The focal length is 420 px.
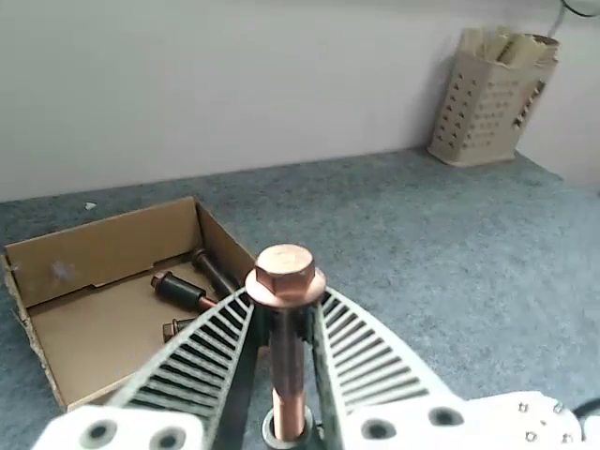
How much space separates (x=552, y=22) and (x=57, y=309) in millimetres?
772

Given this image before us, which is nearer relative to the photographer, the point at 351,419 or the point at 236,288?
the point at 351,419

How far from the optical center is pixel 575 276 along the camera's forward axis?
45.3 centimetres

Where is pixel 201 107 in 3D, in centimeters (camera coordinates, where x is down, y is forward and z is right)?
(-13.3, 47.7, -11.2)

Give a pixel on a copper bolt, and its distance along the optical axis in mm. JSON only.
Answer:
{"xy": [286, 338], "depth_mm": 122}

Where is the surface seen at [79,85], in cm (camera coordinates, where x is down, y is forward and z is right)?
(-13.5, 40.9, -21.3)

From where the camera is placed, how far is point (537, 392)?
0.326 m

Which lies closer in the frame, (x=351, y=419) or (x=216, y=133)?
(x=351, y=419)

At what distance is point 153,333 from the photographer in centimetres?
32.3

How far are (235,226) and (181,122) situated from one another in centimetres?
13.6

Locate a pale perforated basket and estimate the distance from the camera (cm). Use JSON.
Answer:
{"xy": [487, 98], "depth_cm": 58.2}

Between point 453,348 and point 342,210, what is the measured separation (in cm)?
20.7

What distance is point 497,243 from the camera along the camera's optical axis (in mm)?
486

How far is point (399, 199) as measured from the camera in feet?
1.771

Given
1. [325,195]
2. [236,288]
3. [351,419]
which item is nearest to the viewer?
[351,419]

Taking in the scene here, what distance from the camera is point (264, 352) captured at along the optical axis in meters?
0.320

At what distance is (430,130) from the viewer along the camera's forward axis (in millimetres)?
675

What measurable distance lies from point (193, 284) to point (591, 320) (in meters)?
0.371

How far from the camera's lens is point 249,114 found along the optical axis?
0.510 m
